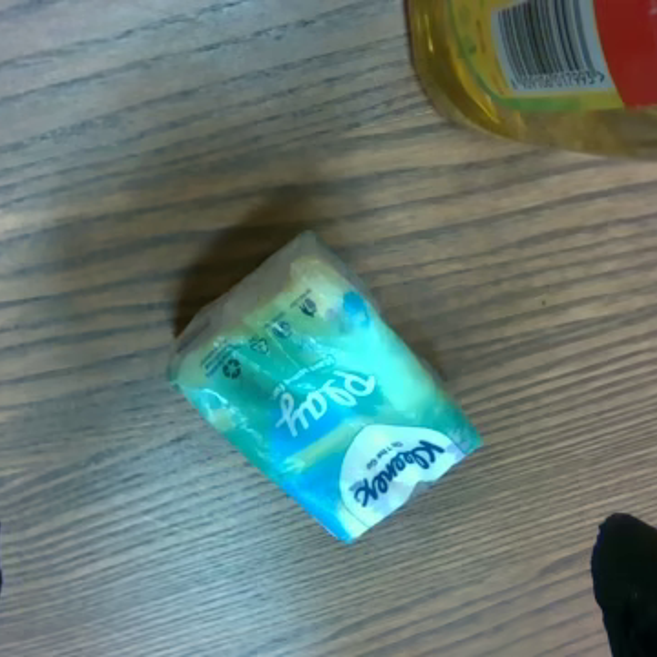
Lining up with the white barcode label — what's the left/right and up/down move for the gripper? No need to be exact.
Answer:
Right 4 cm, up 8 cm.
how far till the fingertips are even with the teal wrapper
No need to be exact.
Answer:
5 cm.
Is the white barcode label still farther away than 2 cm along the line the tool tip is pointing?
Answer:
Yes.
